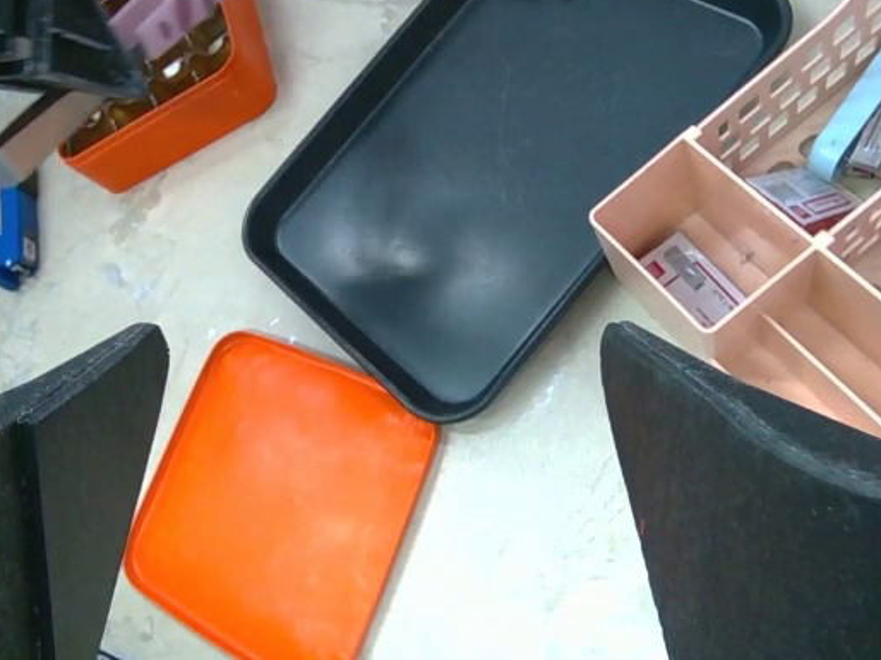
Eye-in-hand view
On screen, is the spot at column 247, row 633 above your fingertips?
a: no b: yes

a

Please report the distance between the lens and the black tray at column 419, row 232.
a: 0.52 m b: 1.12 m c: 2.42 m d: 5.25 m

a

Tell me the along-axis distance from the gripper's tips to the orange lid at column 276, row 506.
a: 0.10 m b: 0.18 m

a

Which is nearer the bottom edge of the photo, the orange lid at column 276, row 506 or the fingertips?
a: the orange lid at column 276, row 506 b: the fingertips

a

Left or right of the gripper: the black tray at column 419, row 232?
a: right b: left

a

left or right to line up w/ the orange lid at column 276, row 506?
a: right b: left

b

